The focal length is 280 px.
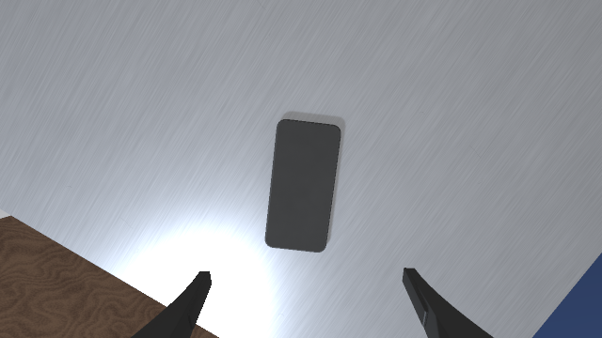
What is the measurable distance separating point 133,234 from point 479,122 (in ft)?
1.42

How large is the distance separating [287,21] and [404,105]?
0.538ft

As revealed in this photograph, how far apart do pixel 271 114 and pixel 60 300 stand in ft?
2.07

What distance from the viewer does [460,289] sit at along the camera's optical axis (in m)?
0.35

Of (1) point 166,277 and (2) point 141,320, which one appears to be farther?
(2) point 141,320

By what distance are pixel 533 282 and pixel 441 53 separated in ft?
1.00

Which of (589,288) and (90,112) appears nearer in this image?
(90,112)

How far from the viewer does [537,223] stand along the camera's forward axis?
345 mm

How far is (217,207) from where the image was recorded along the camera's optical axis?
342 mm

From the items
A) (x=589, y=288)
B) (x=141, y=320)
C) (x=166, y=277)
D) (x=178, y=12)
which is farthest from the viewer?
(x=141, y=320)

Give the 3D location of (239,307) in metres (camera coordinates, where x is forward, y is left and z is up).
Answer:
(0.357, 0.078, -0.175)

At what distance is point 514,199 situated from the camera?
341 millimetres

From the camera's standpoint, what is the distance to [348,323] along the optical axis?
0.36 m

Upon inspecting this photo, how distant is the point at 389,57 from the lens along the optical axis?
0.32m

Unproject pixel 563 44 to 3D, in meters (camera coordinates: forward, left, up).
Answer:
(0.320, -0.296, 0.141)

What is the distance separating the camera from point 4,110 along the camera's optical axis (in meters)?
0.33

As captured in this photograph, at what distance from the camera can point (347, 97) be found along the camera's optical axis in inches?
12.84

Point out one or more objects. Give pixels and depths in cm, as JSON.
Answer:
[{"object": "phone", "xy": [302, 185], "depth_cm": 33.0}]
